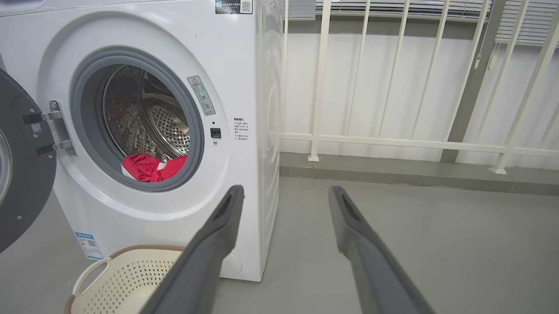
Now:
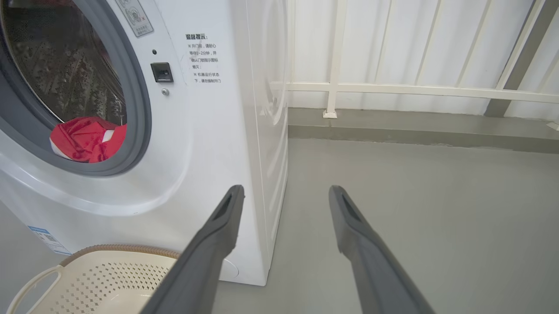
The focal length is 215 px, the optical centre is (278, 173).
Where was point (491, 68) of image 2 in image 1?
[439, 126]
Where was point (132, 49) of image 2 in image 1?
[201, 121]
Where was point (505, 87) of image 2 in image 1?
[449, 140]
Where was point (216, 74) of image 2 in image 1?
[246, 136]
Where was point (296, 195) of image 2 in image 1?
[285, 220]
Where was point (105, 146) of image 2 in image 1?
[161, 172]
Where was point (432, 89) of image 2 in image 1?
[393, 141]
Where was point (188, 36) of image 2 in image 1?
[234, 119]
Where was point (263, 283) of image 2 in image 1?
[259, 280]
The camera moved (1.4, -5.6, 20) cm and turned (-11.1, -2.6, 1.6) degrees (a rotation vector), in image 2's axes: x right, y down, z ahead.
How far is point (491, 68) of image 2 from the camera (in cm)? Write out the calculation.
Same point in image 1: (439, 126)
Lens distortion: too large to triangulate
Depth ≈ 101.5 cm
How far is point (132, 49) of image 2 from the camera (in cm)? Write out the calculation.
Same point in image 1: (201, 121)
Lens distortion: small
With the camera's turn undone = (201, 121) rotated by (11.1, 2.6, -1.6) degrees = (205, 78)
Shift in x = 205 - 132 = 73 px
Pixels from centre = 205 - 278 = -73 px
Depth = (focal length × move right - pixels from centre × move ahead) / shift = (215 × 1.4 - (-73) × 20) / 73 = (301 - (-1460)) / 73 = 1761 / 73 = 24.1 cm
